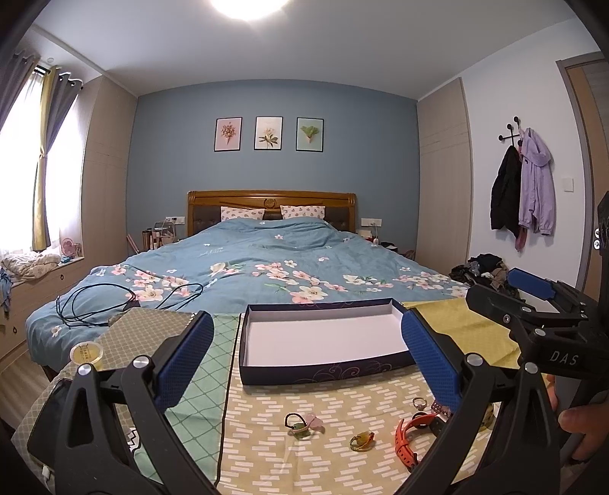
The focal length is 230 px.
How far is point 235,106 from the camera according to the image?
7.342 ft

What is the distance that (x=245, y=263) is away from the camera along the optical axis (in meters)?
0.97

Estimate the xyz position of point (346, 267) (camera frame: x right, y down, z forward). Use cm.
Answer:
(20.6, 11.4, 120.6)

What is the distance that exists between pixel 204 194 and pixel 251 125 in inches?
36.01

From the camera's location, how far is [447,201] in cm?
212.1

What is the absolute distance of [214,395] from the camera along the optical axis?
220mm

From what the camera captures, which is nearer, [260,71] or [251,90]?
[260,71]

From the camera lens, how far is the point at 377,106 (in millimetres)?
2414

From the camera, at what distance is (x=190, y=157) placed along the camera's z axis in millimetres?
2272

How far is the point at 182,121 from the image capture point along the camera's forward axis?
85.87 inches

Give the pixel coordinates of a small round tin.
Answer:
(86, 352)

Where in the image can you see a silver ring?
[419,403]

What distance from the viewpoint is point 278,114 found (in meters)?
2.31

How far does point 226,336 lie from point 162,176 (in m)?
2.62

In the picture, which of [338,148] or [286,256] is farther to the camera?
[338,148]

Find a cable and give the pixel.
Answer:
(95, 301)

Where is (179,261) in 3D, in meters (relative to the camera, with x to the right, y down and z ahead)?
(-0.671, 0.086, 1.110)

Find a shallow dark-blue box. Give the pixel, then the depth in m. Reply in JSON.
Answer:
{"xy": [324, 371], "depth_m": 0.261}

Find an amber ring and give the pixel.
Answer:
[362, 442]

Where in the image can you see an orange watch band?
(400, 441)

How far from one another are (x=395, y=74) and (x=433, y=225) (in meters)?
1.77

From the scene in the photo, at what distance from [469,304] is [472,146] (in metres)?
2.32

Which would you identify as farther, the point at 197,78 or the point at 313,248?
the point at 197,78
